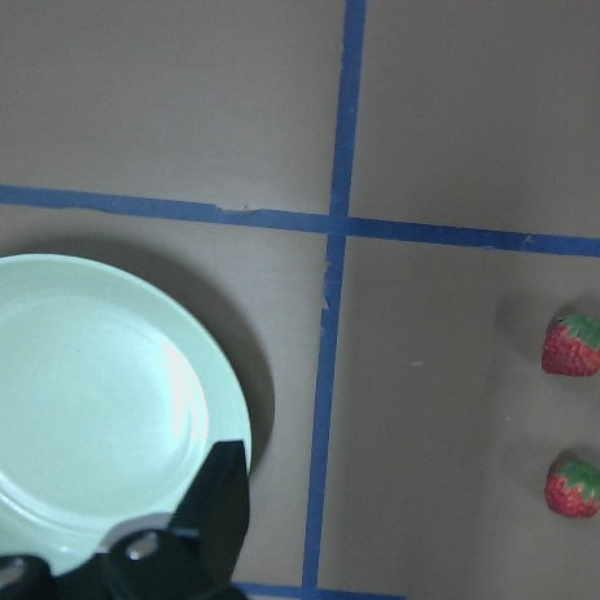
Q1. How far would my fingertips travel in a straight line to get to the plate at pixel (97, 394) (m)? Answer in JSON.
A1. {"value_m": 0.248}

